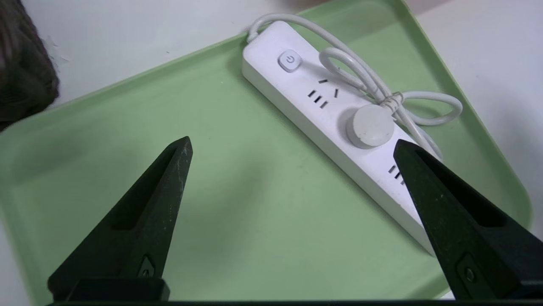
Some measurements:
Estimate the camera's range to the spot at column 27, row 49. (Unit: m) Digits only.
0.168
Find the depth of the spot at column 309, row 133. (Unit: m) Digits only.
0.228
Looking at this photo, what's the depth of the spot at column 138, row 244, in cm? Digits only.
7.0
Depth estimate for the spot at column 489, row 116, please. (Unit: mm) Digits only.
264
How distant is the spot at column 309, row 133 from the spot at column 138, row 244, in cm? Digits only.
17.6
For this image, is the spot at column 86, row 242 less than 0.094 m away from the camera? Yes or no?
Yes.
